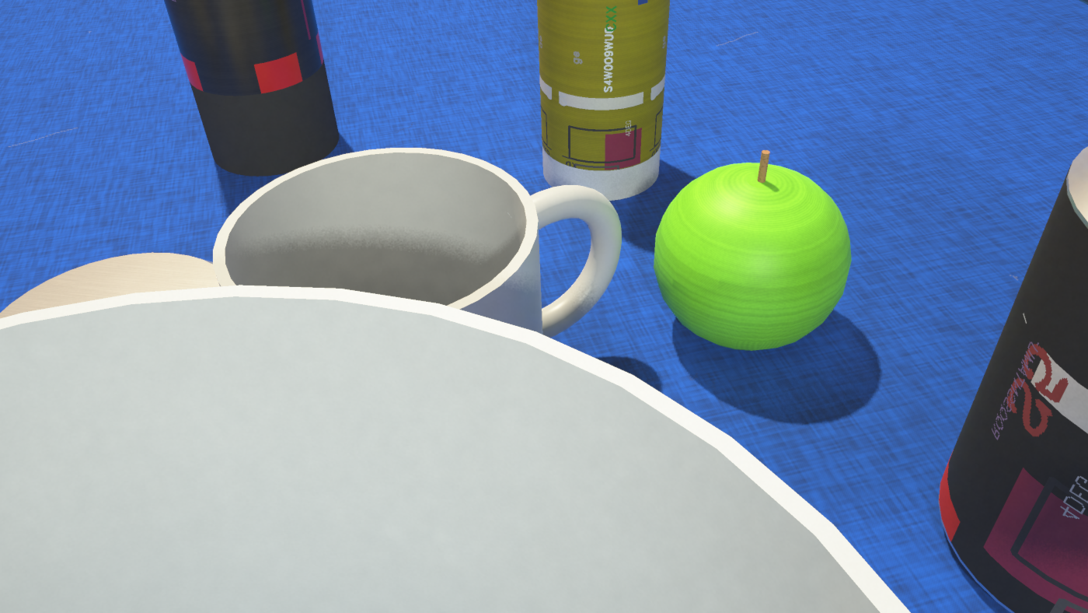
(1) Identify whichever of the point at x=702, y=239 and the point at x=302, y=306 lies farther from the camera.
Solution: The point at x=702, y=239
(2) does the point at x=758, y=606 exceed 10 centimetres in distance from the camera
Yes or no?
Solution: Yes
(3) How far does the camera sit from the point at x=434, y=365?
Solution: Around 14.5 centimetres
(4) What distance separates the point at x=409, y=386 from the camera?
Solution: Around 15.0 centimetres
